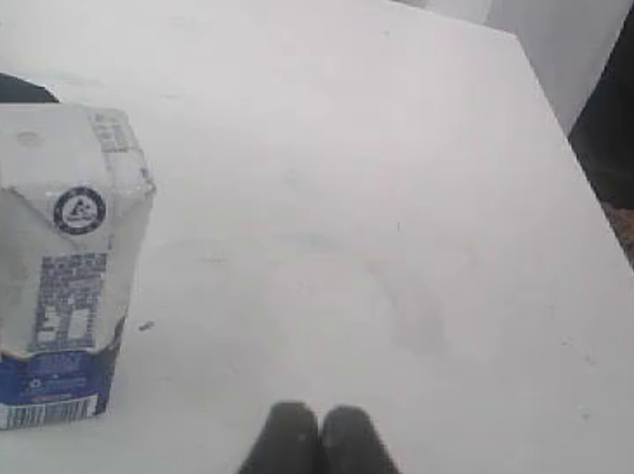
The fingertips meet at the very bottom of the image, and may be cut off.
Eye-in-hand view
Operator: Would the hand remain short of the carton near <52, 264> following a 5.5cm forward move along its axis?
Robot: yes
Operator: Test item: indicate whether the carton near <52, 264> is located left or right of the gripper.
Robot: left
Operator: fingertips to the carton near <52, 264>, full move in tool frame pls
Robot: left 7.5cm, down 2.1cm and forward 12.9cm
